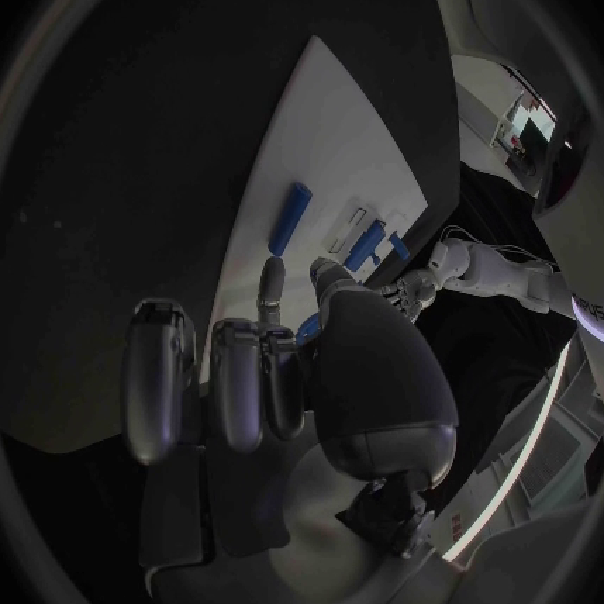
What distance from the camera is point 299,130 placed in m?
0.100

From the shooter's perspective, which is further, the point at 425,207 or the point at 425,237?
the point at 425,237

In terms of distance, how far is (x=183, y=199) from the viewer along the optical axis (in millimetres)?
93

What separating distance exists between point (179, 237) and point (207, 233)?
20mm

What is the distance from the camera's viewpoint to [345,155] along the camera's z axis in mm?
135

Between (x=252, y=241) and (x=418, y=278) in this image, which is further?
(x=418, y=278)

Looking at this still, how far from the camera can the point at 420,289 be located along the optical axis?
0.434m

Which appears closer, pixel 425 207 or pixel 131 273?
pixel 131 273

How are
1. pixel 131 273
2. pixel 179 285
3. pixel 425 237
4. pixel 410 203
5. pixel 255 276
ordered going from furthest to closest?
1. pixel 425 237
2. pixel 410 203
3. pixel 255 276
4. pixel 179 285
5. pixel 131 273

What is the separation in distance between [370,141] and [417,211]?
260 mm

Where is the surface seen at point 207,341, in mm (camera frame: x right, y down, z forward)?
(-116, 39, 215)

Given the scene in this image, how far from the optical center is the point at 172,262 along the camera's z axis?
0.116m

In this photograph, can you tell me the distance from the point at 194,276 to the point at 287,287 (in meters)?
0.112

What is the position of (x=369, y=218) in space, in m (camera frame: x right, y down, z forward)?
(0.078, -0.077, 0.204)

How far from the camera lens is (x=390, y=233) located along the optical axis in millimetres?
305

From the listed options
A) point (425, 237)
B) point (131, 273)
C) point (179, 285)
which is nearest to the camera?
point (131, 273)

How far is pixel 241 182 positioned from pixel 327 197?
82 millimetres

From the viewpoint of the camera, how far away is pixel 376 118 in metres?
0.119

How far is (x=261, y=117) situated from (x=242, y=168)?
2.7cm

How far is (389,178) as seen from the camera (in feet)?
0.624

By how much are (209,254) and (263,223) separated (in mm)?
47

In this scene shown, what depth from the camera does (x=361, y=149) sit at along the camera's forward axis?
138 mm

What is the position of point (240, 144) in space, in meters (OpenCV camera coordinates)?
(-0.035, -0.071, 0.090)
